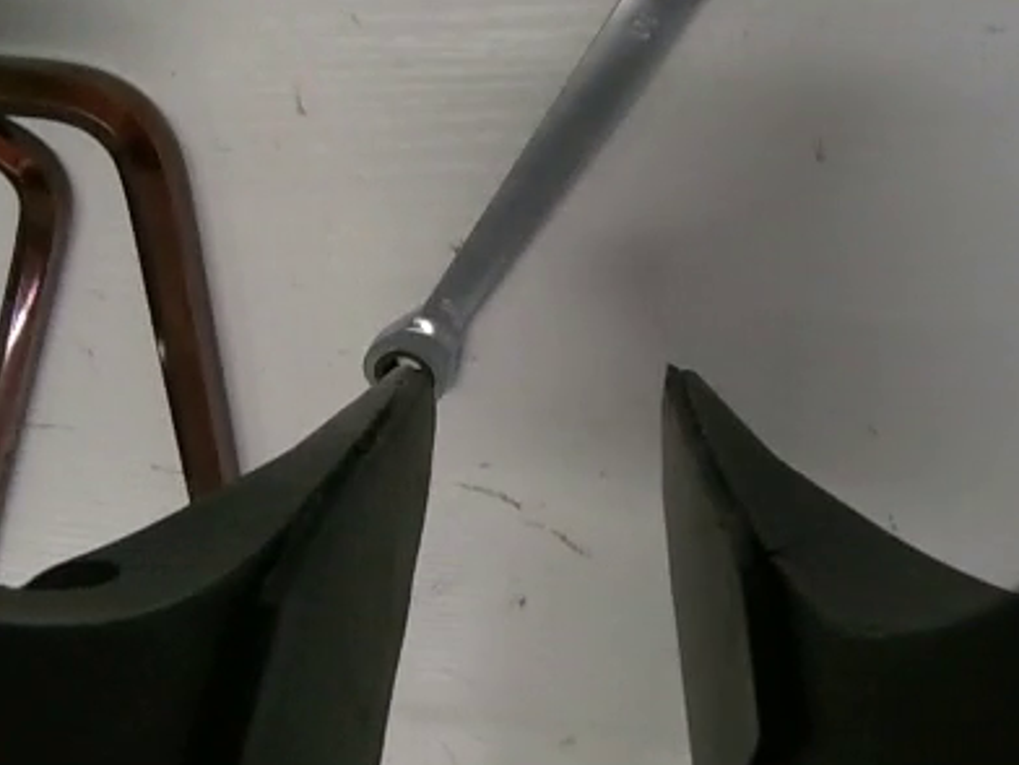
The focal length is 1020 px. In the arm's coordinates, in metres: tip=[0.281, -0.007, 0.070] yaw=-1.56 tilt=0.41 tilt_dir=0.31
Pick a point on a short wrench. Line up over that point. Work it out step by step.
Short wrench: pixel (573, 120)
Going straight down, the gripper lands at: (597, 215)
Offset right in the picture ≈ -0.005 m
Offset up in the picture ≈ 0.020 m
Picture right, in the arm's axes = (cos(yaw), sin(yaw)) = (cos(-1.56), sin(-1.56)) = (0.011, -1.000)
Picture up, in the arm's axes = (-sin(yaw), cos(yaw)) = (1.000, 0.011)
Move = offset right * picture right + offset up * picture up = -0.005 * (0.011, -1.000) + 0.020 * (1.000, 0.011) = (0.020, 0.005) m
New position = tip + move = (0.281, -0.007) + (0.020, 0.005) = (0.301, -0.002) m
Length of the move = sqrt(0.020^2 + 0.005^2) = 0.021 m
Lined up before the move (within 0.02 m)? 0.021 >= 0.02, so no
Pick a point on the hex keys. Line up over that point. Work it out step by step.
Hex keys: pixel (172, 251)
Going straight down, the gripper lands at: (597, 215)
Offset right in the picture ≈ -0.088 m
Offset up in the picture ≈ -0.011 m
Picture right, in the arm's axes = (cos(yaw), sin(yaw)) = (cos(-1.56), sin(-1.56)) = (0.011, -1.000)
Picture up, in the arm's axes = (-sin(yaw), cos(yaw)) = (1.000, 0.011)
Move = offset right * picture right + offset up * picture up = -0.088 * (0.011, -1.000) + (-0.011) * (1.000, 0.011) = (-0.012, 0.088) m
New position = tip + move = (0.281, -0.007) + (-0.012, 0.088) = (0.269, 0.081) m
Length of the move = sqrt((-0.012)^2 + 0.088^2) = 0.089 m
Lined up before the move (within 0.02 m)? 0.089 >= 0.02, so no
